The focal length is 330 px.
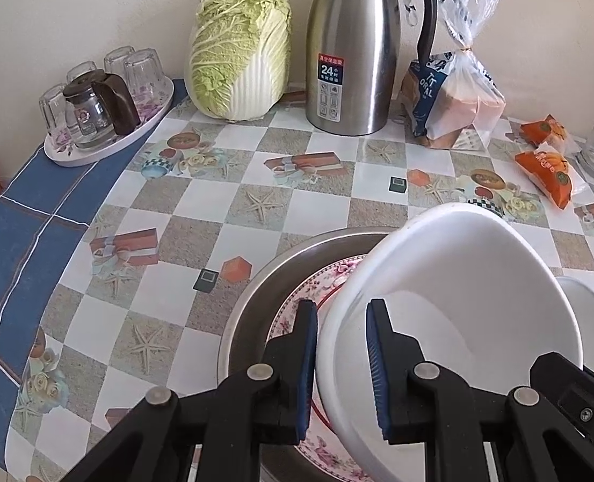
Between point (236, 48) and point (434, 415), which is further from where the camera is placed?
point (236, 48)

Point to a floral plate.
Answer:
(287, 317)

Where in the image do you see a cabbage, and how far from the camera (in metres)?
(243, 49), 0.349 metres

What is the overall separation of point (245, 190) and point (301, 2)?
322 mm

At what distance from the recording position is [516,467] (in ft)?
0.150

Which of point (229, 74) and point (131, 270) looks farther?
point (229, 74)

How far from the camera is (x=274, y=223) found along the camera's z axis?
0.353 meters

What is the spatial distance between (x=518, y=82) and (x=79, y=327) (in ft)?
2.382

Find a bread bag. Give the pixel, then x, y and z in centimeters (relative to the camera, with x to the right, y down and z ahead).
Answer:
(457, 92), at (19.3, -18.2, 33.8)

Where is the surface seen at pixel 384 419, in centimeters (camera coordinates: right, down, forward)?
(1.9, 4.3, 6.8)

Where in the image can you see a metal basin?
(264, 285)

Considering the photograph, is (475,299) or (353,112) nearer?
(475,299)

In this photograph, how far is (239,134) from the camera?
1.479ft

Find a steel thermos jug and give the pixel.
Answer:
(355, 38)

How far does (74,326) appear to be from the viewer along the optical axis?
0.924 ft

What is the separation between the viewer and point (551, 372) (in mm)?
95

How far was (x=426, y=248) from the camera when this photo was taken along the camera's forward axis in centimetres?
12.0

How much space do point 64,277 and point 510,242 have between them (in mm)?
417

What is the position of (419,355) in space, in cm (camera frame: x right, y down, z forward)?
(3.3, 3.2, 8.3)

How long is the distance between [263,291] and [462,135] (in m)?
0.340

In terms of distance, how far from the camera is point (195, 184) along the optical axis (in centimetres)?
39.4

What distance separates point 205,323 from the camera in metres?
0.288
